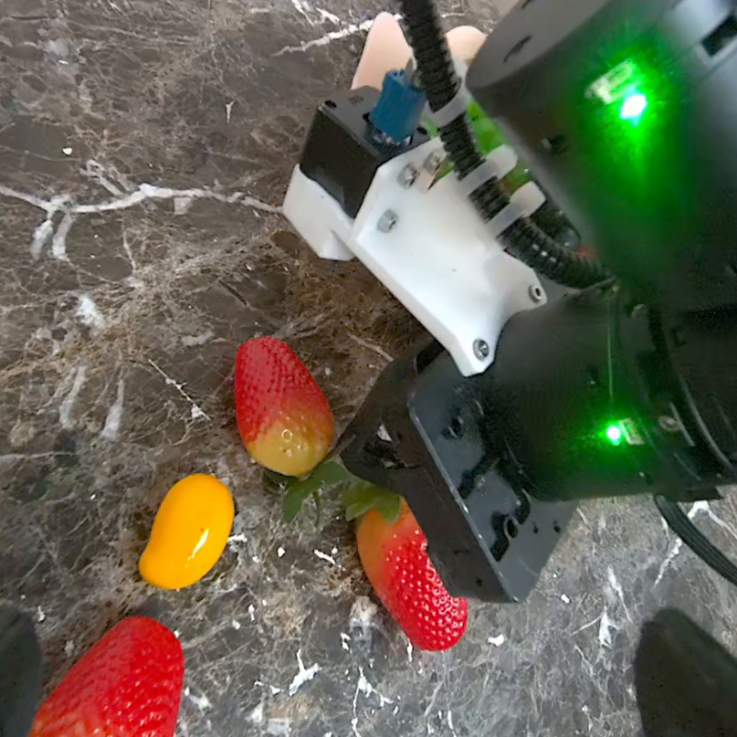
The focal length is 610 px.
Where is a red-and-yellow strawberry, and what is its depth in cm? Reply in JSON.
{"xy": [279, 405], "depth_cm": 24.6}
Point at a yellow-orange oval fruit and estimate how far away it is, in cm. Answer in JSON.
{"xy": [188, 538], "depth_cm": 21.4}
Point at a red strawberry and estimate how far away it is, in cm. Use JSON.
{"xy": [431, 614], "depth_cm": 25.0}
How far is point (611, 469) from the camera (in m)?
0.161
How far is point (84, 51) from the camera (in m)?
0.316
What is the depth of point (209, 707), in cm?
21.3
